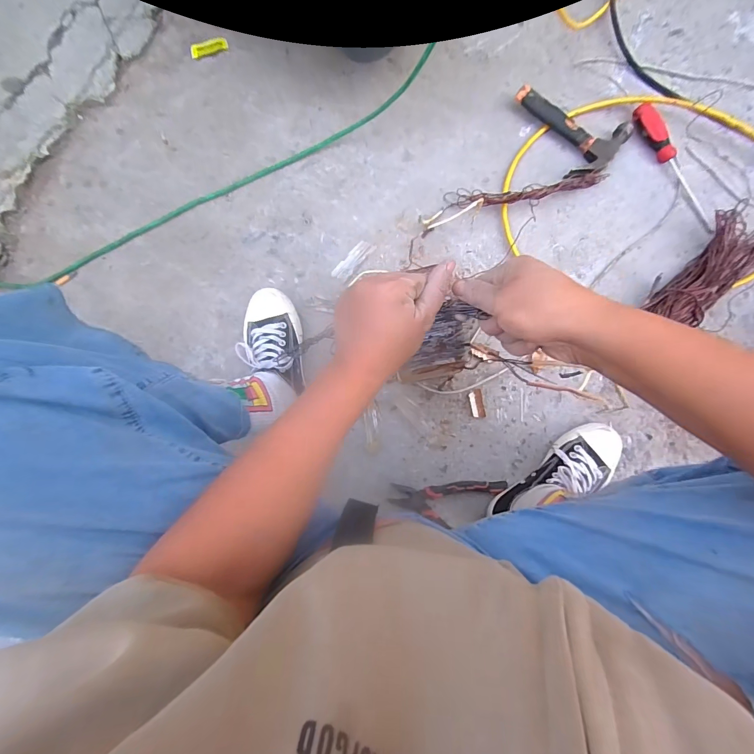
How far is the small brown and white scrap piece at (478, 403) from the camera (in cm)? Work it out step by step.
Edges: (474, 389), (480, 418)
Actual size ≈ 5.2 cm
Size in the image = sqrt((480 - 474)^2 + (418 - 389)^2) = 30 px
Focal length ≈ 370 px
Distance = focal length * actual size / size in the image = 370 * 5.2 / 30 = 64.1 cm
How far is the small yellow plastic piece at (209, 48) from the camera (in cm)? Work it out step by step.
Edges: (190, 54), (227, 43)
Actual size ≈ 7.1 cm
Size in the image = sqrt((227 - 190)^2 + (54 - 43)^2) = 39 px
Distance = focal length * actual size / size in the image = 370 * 7.1 / 39 = 67.4 cm
